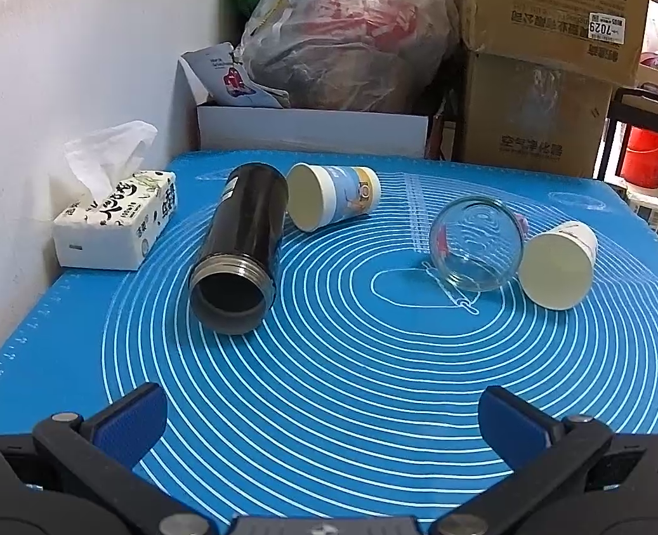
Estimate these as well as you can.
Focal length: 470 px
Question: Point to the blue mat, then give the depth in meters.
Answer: 386,369, 0.322 meters

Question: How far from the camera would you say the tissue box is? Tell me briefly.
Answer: Approximately 0.391 meters.

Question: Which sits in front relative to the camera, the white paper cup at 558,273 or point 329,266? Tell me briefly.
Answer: That would be the white paper cup at 558,273.

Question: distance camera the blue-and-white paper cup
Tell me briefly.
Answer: Depth: 0.461 meters.

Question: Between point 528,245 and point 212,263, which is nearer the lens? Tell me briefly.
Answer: Point 212,263 is nearer.

